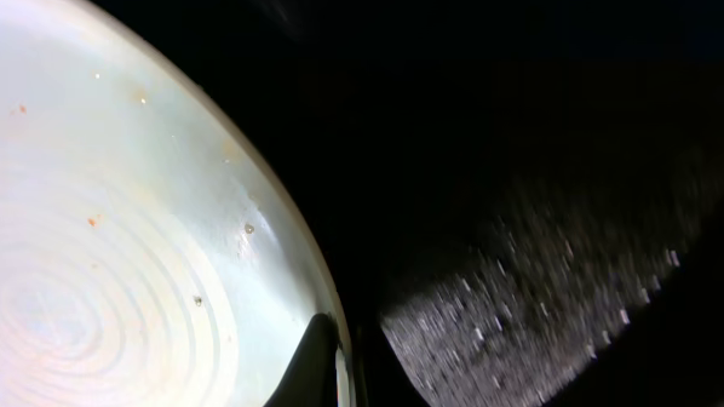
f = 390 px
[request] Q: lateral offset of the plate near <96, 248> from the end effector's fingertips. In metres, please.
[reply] Roughly 0.065 metres left.
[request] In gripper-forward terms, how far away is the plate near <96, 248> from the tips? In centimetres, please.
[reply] About 2.0 centimetres along the axis.
